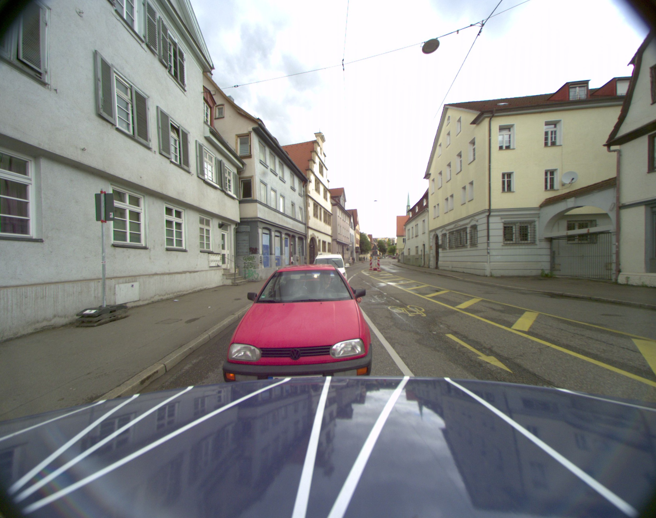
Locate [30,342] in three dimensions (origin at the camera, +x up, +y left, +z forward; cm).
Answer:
(-152, 562, 433)

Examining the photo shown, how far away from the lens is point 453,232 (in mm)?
20826

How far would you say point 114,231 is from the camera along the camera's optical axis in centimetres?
635

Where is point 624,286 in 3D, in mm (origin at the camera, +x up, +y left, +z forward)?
(-1121, -13053, 10197)

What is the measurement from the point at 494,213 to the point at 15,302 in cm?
2051

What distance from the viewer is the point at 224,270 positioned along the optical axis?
41.7 ft

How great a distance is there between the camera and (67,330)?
496 cm

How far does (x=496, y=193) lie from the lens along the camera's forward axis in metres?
15.3

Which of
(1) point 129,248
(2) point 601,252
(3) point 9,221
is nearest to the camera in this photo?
(3) point 9,221

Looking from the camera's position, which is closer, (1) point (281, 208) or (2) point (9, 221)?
(2) point (9, 221)

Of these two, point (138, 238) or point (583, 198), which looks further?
point (583, 198)

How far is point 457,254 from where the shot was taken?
2003 centimetres

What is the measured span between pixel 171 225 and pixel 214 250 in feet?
9.49

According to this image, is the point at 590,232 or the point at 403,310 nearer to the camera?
the point at 403,310

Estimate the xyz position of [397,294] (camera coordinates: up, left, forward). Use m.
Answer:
(-1.44, -2.99, 10.10)

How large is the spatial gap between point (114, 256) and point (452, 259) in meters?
22.8

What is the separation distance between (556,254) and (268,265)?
18754 mm

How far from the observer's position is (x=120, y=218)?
659 cm

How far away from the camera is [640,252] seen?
979 centimetres

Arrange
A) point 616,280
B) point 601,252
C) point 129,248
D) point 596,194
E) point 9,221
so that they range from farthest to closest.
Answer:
1. point 601,252
2. point 596,194
3. point 616,280
4. point 129,248
5. point 9,221

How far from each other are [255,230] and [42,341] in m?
10.4

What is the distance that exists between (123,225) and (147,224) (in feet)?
2.65

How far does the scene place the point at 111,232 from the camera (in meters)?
6.29
